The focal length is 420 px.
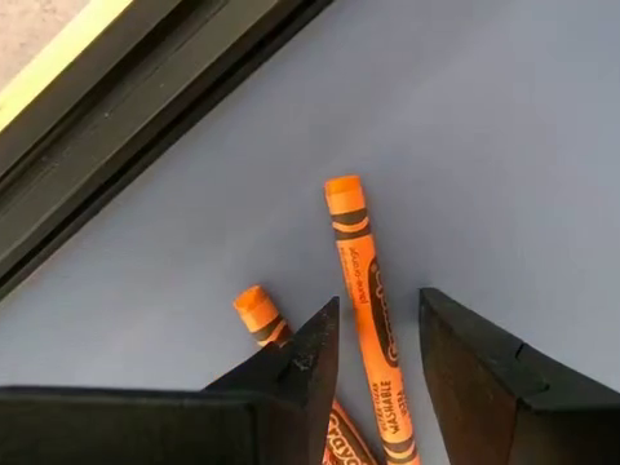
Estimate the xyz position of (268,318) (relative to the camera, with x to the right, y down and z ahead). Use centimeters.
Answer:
(-1.1, 2.2, 10.8)

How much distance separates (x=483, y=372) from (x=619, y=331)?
6.4 centimetres

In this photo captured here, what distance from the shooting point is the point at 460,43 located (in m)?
0.095

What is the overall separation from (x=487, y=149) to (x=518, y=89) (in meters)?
0.015

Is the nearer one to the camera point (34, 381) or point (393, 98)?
point (393, 98)

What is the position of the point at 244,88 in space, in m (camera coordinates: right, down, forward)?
(-0.016, -0.035, 0.102)

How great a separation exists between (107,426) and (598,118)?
11.3 centimetres

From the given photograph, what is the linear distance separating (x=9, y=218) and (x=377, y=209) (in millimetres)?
86

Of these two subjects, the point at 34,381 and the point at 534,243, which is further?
the point at 34,381

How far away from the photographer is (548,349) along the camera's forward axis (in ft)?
0.345

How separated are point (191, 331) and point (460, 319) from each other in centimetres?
7.0

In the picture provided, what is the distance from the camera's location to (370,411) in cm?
11.3

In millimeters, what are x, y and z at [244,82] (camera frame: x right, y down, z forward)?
(-15, -36, 102)

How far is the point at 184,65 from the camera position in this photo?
0.295 ft

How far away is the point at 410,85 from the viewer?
98 millimetres

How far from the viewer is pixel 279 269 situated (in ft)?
0.357

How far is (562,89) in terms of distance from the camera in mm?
95

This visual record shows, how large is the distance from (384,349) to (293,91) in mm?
67

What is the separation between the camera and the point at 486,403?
2.55 inches

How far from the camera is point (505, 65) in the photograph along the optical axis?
0.095 metres
